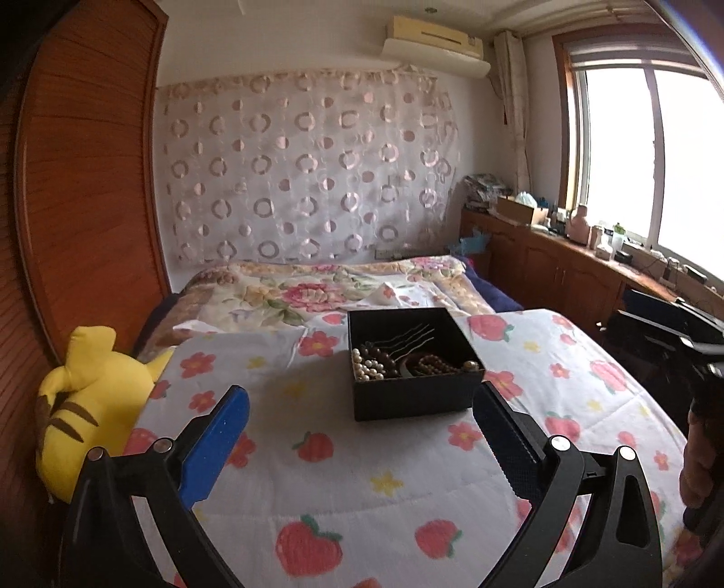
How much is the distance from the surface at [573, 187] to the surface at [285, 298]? About 206 cm
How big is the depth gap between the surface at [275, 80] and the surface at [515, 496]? About 124 cm
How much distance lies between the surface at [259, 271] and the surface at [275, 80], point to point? About 145 cm
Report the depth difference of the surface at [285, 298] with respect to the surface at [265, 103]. About -39 cm
